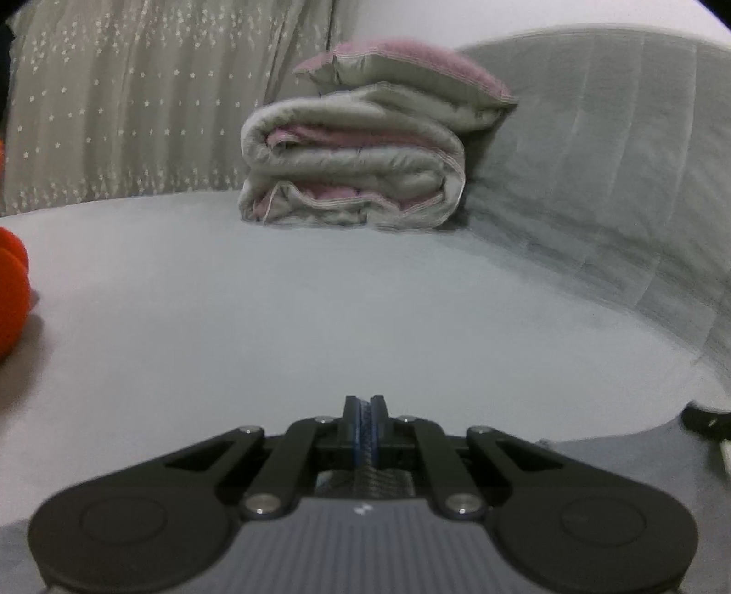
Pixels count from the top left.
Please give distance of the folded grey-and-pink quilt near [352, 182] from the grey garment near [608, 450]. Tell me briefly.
It comes to 0.620 m.
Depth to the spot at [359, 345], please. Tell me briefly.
The spot at [359, 345] sits about 0.267 m away.
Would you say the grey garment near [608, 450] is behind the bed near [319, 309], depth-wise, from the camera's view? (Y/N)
N
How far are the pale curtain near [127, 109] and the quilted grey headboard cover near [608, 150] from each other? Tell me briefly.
Just about 1.977 m.
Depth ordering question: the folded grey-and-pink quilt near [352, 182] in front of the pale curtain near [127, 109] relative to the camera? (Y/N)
Y
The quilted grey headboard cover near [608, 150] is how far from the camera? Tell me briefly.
I'd say 0.502 m.
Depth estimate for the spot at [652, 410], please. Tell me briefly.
Its depth is about 0.214 m.
